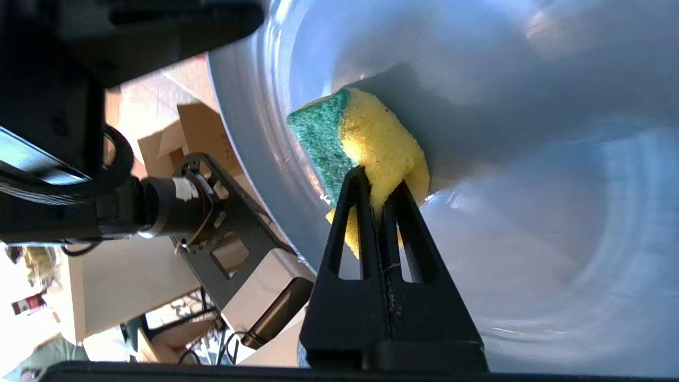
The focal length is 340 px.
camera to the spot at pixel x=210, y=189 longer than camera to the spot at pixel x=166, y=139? No.
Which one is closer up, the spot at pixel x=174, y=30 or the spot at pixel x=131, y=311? spot at pixel x=174, y=30
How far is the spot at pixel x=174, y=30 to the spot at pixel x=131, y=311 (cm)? 172.5
